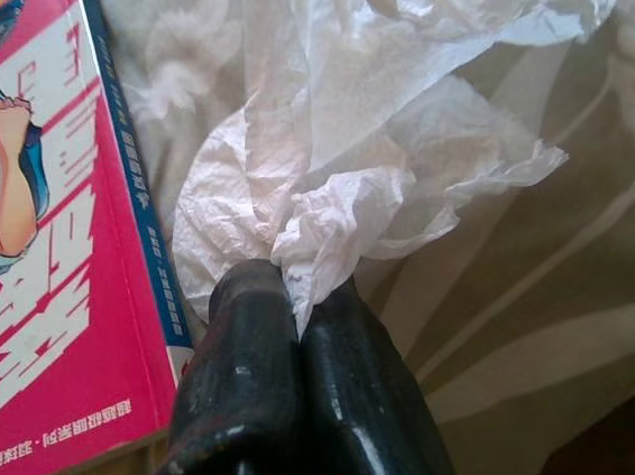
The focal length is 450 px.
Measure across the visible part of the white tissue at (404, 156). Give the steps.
Physical size ≈ 8.7 cm
Opposite edges: (198, 156), (564, 156)
Apparent size = 564 - 198 = 366 px
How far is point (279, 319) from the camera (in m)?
0.065
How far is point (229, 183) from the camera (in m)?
0.115
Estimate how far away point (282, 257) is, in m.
0.087
